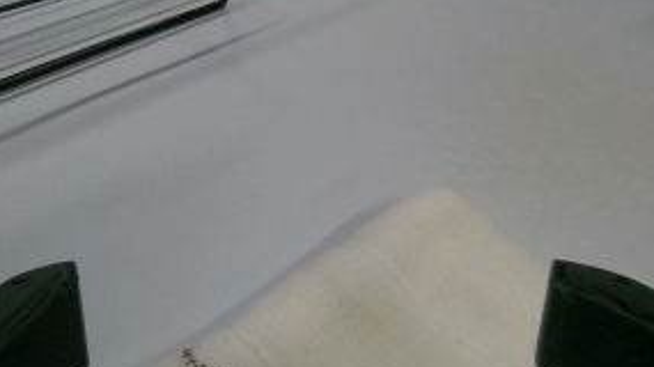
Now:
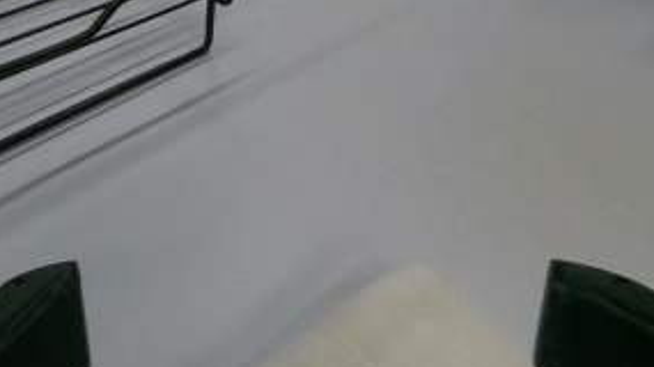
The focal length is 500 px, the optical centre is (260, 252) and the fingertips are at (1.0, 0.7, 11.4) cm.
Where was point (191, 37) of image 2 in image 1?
out of view
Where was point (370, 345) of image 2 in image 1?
[399, 256]
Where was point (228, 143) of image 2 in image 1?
[246, 87]
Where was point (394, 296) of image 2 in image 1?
[419, 215]
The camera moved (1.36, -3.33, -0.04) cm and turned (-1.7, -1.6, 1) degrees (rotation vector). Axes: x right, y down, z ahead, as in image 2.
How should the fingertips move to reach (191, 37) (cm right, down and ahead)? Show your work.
In image 1: out of view, so can't triangulate
Depth by eye ≈ 27.1 cm
Right of the camera = (x − centre x) × depth ÷ focal length = (191 − 260) × 27.1 ÷ 500 = -3.7 cm
Down from the camera = (y − centre y) × depth ÷ focal length = (37 − 252) × 27.1 ÷ 500 = -11.7 cm
From the fingertips = (right, down, depth) − fingertips = (-3.7, -11.7, 27.1) − (1.0, 0.7, 11.4) = (-4.7, -12.4, 15.7) cm
Between the fingers? no
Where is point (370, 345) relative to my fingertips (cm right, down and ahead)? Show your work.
In image 1: (399, 256)
Lens distortion: small
Corrected for the turn = (399, 256) rotated by (1.7, 1.6, -1) degrees = (414, 239)
Disparity in y = 239 − 345 = -106 px
Pixels from centre = 239 − 252 = -13 px
Depth = (focal length × move down − pixels from centre × move ahead) ÷ disparity = (500 × (-3.33) − (-13) × (-0.04)) ÷ (-106) = (-1665 − 0.52) ÷ (-106) = -1665.52 ÷ (-106) = 15.7 cm
Right of the camera = (x − centre x) × depth ÷ focal length = (370 − 260) × 15.7 ÷ 500 = 3.5 cm
Down from the camera = (y − centre y) × depth ÷ focal length = (345 − 252) × 15.7 ÷ 500 = 2.9 cm
From the fingertips = (right, down, depth) − fingertips = (3.5, 2.9, 15.7) − (1.0, 0.7, 11.4) = (2.5, 2.2, 4.3) cm
Between the fingers? no
